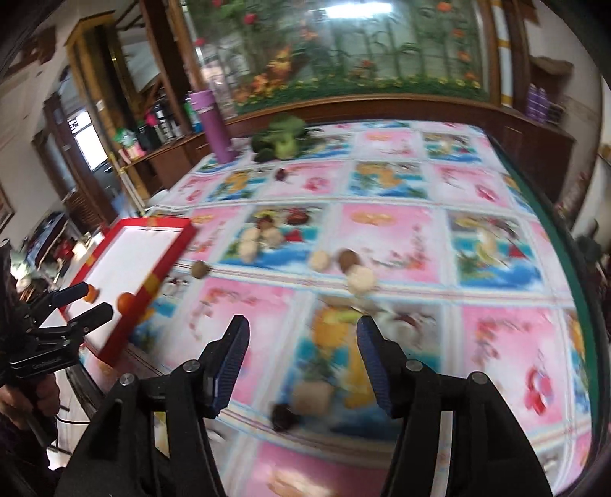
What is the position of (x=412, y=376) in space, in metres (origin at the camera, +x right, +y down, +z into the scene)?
(0.038, 0.040, 0.067)

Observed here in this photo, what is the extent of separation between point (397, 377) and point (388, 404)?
0.41 inches

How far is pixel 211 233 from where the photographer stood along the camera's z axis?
353 mm

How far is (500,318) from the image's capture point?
158 mm

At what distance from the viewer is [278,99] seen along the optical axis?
3.826ft

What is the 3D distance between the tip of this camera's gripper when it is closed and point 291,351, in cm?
8.0

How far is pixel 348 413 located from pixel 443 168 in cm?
40.4

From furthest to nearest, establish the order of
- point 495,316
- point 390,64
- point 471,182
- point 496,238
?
point 390,64 → point 471,182 → point 496,238 → point 495,316

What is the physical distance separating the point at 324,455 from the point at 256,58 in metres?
1.592

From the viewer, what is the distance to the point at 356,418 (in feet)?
0.466

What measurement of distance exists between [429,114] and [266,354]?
1.349 meters

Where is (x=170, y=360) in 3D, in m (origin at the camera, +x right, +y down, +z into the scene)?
(-0.143, 0.109, 0.207)

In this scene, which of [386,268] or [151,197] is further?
[151,197]

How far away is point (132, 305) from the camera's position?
0.245 meters

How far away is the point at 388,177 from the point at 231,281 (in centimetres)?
28.8

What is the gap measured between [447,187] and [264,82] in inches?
50.61

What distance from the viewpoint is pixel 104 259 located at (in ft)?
1.229

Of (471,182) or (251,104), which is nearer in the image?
(471,182)

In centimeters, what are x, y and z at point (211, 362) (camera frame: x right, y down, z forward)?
(-3.4, 3.9, 7.7)

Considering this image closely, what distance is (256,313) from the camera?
231mm

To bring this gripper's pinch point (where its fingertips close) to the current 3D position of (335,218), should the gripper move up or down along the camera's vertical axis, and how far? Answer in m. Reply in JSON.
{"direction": "up", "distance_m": 0.090}

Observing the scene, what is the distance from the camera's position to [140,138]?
1.298 m

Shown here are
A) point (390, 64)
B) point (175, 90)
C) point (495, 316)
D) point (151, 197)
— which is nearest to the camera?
point (495, 316)

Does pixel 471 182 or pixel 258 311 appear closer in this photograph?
pixel 258 311

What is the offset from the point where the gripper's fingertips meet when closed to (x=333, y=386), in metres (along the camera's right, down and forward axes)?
(0.023, 0.064, 0.035)

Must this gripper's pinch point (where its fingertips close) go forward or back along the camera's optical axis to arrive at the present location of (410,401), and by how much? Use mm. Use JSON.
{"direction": "back", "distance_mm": 71}

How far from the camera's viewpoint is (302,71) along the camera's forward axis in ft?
3.404
